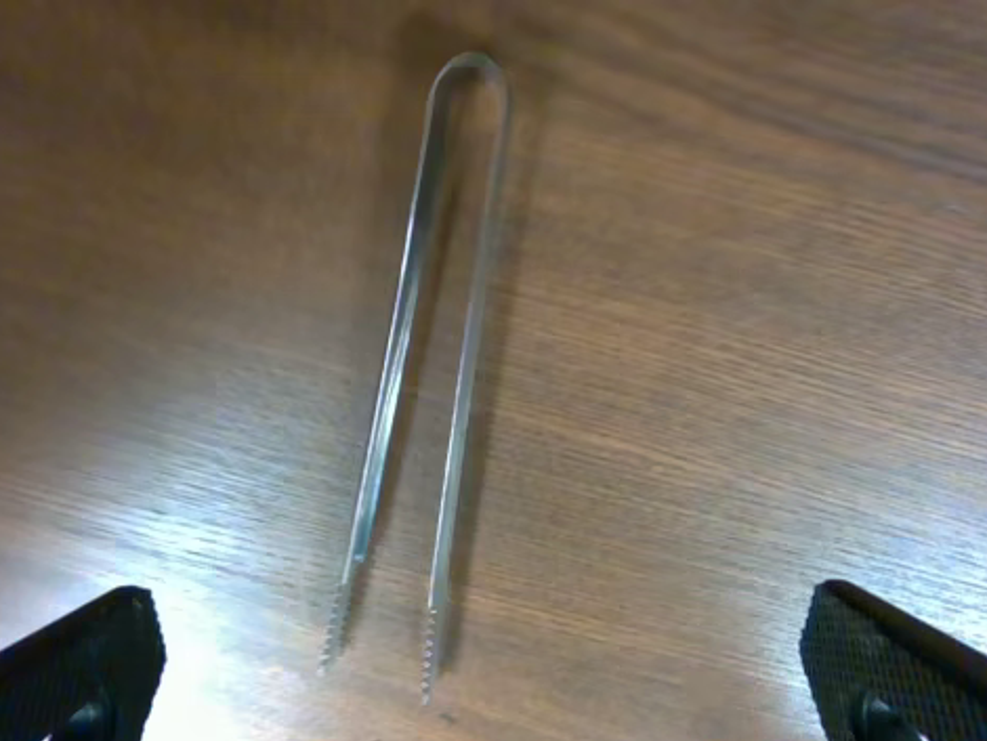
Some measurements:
1. Lining up with the long shiny metal handle seen at x=469, y=61 — what's the left/right and up/down move for the gripper?
A) left 0.2 inches and up 2.7 inches
B) left 0.2 inches and down 2.7 inches
A) left 0.2 inches and up 2.7 inches
2. The long shiny metal handle seen at x=469, y=61: still ahead of the fingertips after they advance 2 inches in the direction they face?
A) No
B) Yes
B) Yes
